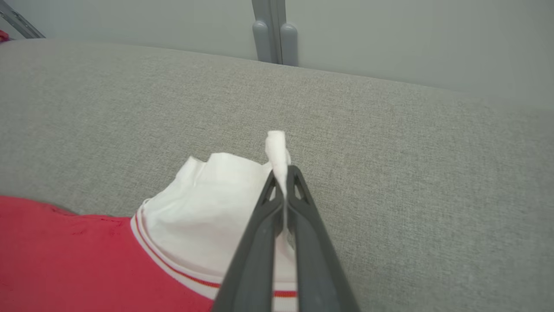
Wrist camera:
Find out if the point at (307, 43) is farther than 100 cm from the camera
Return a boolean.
false

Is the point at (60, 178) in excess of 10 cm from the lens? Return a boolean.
true

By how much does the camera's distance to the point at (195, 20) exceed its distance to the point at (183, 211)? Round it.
39 cm

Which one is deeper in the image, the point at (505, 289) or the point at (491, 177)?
the point at (491, 177)

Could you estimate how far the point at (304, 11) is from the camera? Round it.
44 cm

